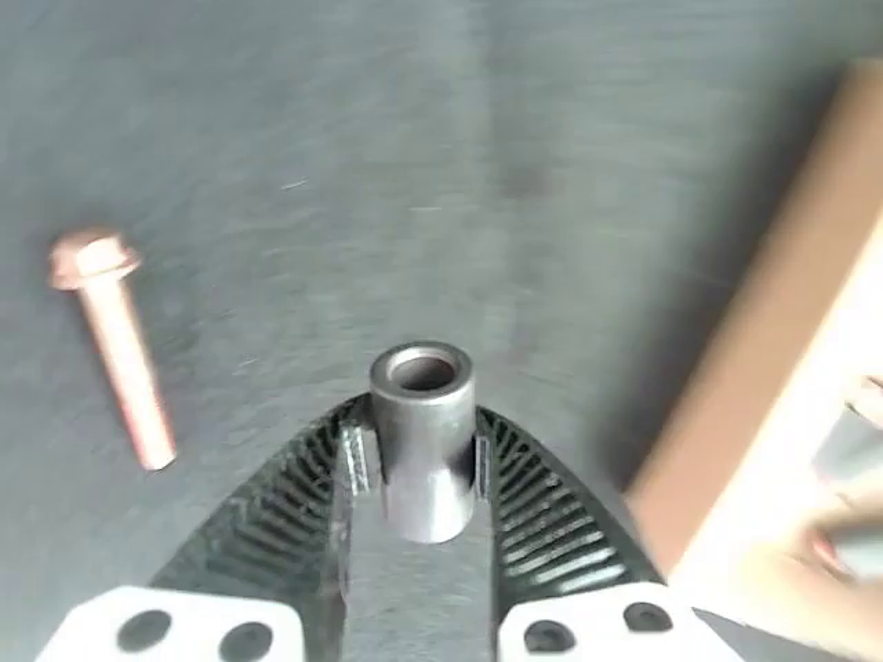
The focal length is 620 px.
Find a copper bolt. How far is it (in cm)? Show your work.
Location: (112, 344)
Opposite edges: (76, 233), (173, 431)
Size in pixels = √((173 − 76)² + (431 − 233)²) = 220 px
True size ≈ 6.7 cm
Depth = focal length × true size ÷ size in pixels = 620 × 6.7 ÷ 220 = 18.9 cm
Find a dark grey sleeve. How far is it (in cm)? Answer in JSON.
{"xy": [421, 476], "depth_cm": 12.0}
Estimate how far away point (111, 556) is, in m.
0.218
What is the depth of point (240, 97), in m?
0.162
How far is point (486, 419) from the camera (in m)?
0.130
